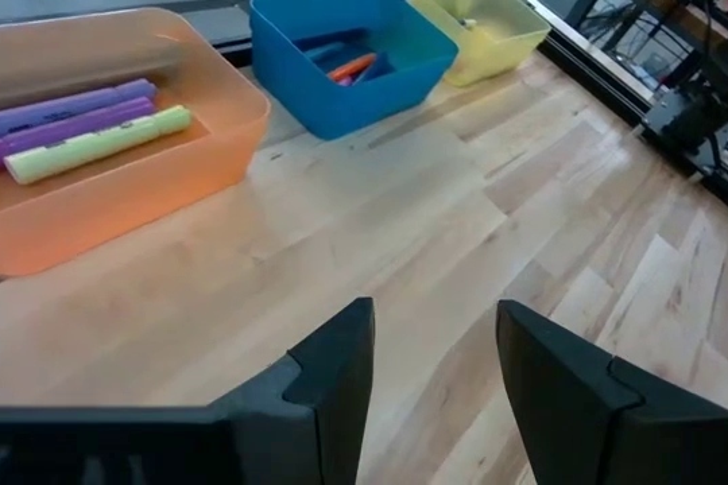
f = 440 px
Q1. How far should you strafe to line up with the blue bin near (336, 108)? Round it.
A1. left by 7 cm

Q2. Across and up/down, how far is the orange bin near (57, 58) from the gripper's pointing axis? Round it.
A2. left by 24 cm / up by 8 cm

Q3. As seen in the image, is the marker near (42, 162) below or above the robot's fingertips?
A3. above

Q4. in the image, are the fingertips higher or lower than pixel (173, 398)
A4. higher

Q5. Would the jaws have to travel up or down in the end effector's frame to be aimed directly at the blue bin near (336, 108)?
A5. up

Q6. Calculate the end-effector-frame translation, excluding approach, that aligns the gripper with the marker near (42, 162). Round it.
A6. left by 23 cm / up by 1 cm

